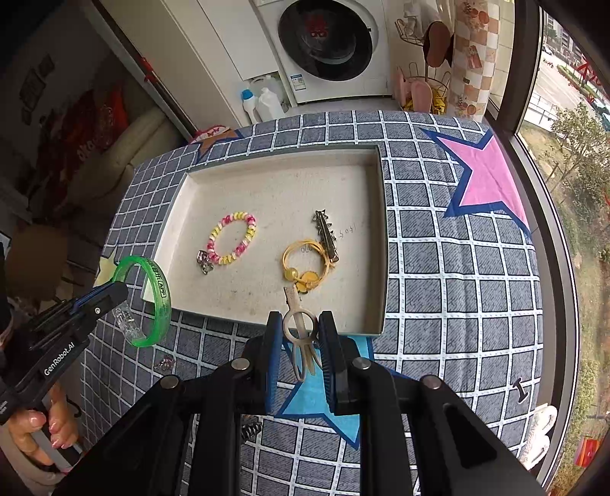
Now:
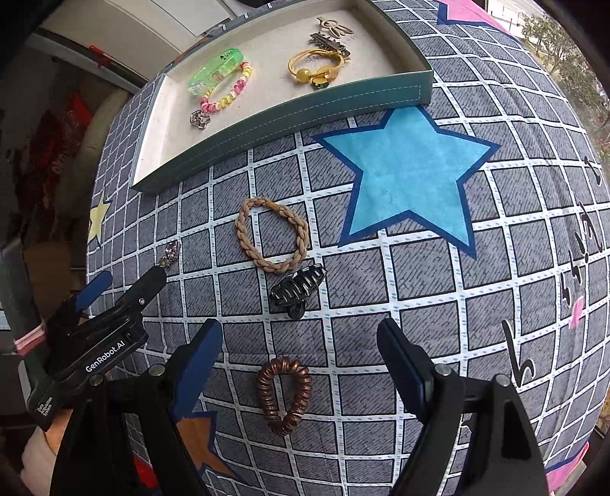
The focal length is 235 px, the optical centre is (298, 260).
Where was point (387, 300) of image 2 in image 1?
[293, 453]
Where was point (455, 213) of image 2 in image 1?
[354, 423]
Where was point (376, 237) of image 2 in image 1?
[297, 421]
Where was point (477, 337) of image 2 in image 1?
[344, 485]
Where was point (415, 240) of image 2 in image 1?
[320, 430]
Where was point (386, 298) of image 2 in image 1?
[293, 451]
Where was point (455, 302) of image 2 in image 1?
[333, 466]
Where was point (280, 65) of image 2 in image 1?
[279, 242]
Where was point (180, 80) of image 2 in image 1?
[200, 183]
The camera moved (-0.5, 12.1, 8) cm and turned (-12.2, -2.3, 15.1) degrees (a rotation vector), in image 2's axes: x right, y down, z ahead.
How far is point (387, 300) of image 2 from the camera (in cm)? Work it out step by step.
In image 1: (293, 453)
Lens distortion: too large to triangulate
Depth ≈ 13.1 cm
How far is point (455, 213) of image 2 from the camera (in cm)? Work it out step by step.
In image 1: (354, 423)
Lens distortion: too large to triangulate
Depth ≈ 11.8 cm
